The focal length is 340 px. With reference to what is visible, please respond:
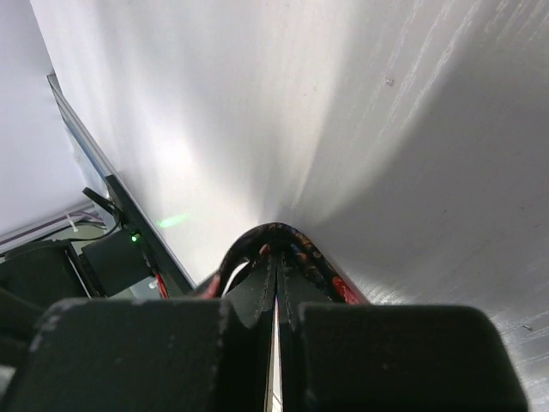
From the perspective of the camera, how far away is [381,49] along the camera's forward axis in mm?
95

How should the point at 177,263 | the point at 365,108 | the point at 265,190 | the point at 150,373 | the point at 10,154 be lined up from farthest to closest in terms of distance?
the point at 10,154
the point at 177,263
the point at 265,190
the point at 365,108
the point at 150,373

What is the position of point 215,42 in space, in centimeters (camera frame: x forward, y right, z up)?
(15.2, -2.8, 7.9)

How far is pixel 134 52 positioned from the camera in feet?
0.740

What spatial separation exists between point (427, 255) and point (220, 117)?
123mm

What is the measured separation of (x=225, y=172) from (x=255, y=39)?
0.085 metres

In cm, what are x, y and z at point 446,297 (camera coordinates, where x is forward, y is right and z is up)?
(11.4, 5.9, -2.9)

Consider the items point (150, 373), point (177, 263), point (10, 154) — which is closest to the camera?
point (150, 373)

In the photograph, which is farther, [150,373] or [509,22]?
[509,22]

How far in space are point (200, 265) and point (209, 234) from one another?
64 mm

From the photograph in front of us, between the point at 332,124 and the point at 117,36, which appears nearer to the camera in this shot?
the point at 332,124

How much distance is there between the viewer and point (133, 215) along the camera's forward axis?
0.389 m

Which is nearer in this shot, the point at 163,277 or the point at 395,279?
the point at 395,279

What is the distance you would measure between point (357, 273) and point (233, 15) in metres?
0.121

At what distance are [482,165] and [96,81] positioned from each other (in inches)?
13.77

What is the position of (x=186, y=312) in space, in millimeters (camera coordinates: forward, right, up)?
(37, -10, -11)

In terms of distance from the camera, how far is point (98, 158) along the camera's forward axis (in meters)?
0.439

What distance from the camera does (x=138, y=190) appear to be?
37.8 centimetres

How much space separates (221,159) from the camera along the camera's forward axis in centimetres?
19.5

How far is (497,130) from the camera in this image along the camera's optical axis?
3.18 inches

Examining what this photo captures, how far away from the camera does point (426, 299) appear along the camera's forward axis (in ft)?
0.396

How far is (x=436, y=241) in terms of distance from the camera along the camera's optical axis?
10.8cm

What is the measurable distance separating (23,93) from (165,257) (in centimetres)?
35.1
